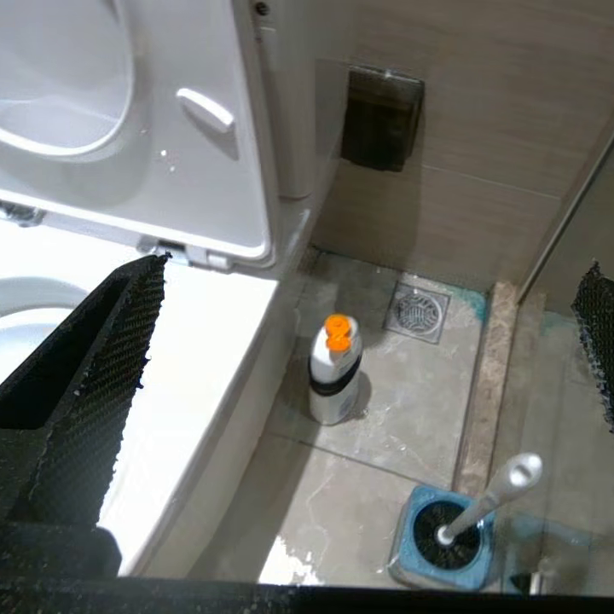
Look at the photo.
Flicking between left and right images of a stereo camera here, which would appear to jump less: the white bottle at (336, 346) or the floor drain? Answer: the floor drain
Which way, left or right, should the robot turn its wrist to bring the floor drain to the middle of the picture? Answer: right
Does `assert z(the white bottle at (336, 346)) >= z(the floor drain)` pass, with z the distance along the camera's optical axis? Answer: no
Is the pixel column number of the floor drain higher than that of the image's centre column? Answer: yes
